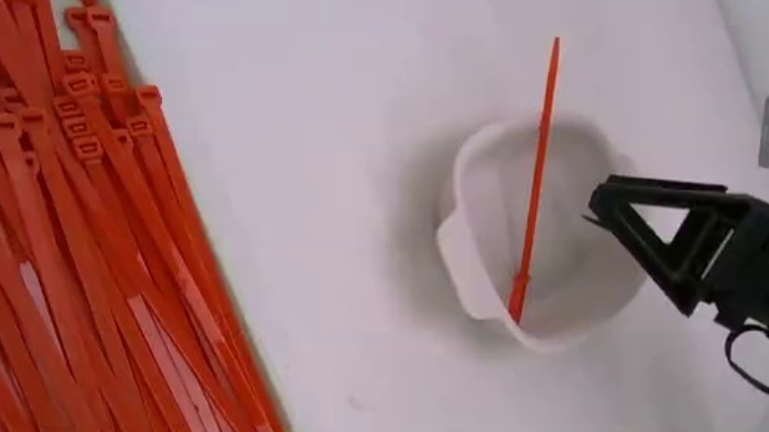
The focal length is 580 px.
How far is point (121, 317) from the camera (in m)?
0.222
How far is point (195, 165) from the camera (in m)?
0.265
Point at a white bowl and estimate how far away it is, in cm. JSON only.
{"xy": [584, 276], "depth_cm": 44.9}
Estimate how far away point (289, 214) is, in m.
0.294
